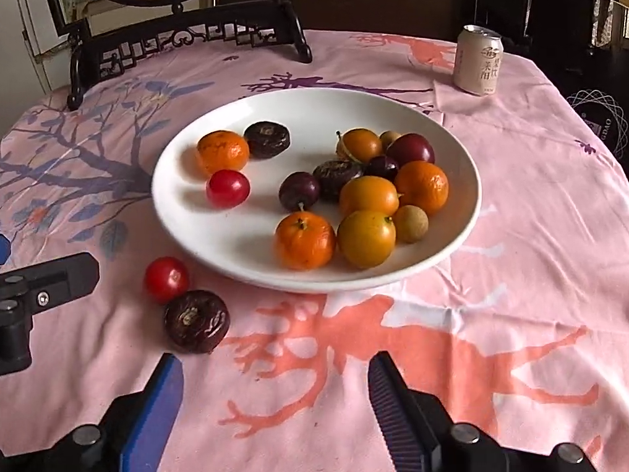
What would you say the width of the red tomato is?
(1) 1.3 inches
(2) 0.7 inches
1
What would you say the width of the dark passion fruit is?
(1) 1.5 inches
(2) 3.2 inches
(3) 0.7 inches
1
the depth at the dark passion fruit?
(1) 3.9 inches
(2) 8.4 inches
2
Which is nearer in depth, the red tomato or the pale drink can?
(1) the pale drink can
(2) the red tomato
2
